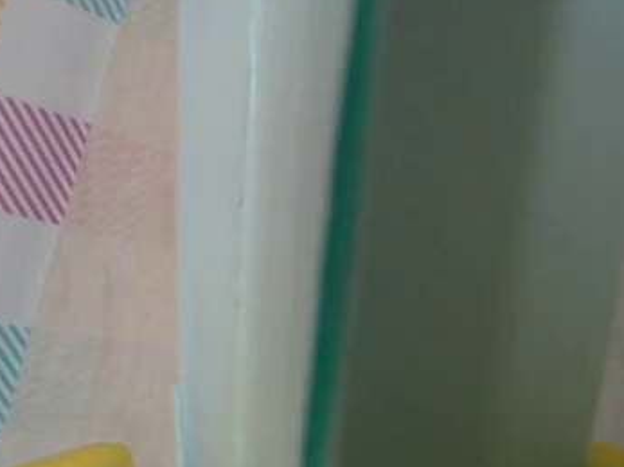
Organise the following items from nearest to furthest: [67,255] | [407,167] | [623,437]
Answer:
[407,167] → [623,437] → [67,255]

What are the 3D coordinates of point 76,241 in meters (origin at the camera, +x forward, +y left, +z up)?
(0.516, 0.170, -0.006)

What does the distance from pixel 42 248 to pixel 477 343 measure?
1.846ft

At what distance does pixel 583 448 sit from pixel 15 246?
22.05 inches

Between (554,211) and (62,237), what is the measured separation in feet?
1.71

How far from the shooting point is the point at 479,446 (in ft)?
0.25

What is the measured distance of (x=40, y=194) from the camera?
1.893 feet

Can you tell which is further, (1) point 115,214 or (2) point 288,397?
(1) point 115,214

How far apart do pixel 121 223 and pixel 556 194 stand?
1.349ft

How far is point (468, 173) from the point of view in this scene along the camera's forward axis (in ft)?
0.22

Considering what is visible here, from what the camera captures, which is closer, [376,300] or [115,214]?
[376,300]

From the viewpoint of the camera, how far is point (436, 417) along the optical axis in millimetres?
74

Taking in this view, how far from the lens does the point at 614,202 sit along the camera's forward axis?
2.79 inches

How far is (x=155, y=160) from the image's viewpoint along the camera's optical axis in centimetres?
43.3

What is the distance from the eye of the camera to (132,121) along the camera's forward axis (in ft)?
1.58

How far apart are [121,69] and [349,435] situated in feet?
1.64

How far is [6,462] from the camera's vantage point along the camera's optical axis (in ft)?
1.72

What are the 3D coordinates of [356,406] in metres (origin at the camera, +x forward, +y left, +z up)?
(0.071, -0.005, -0.017)

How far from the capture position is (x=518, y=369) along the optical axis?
0.242ft

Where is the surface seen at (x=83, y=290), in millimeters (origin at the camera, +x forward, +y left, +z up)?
(482, 153, -38)

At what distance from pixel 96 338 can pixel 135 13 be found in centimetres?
24.9

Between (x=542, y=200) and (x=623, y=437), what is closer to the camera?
(x=542, y=200)

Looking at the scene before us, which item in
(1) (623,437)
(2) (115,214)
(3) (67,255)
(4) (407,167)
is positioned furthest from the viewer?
(3) (67,255)
